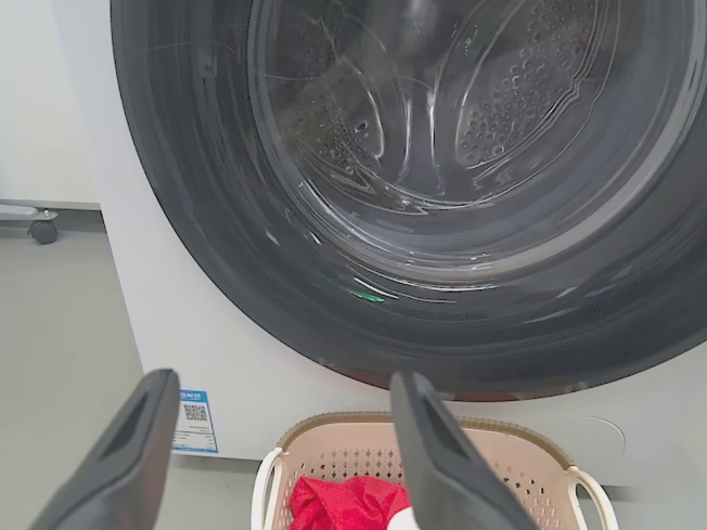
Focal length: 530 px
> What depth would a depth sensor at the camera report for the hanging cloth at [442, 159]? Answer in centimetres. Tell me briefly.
This photo doesn't show any hanging cloth.
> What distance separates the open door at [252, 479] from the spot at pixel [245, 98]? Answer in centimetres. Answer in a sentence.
I can't tell, because I don't see any open door.
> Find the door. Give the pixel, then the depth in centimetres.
[208, 191], 41.6 cm
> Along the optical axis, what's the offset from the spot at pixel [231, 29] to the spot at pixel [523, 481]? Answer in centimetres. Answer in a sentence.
How much farther the spot at pixel [523, 481] is than the spot at pixel [231, 29] from the camera: 12.0 cm.
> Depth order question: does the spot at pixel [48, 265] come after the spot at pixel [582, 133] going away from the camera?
yes
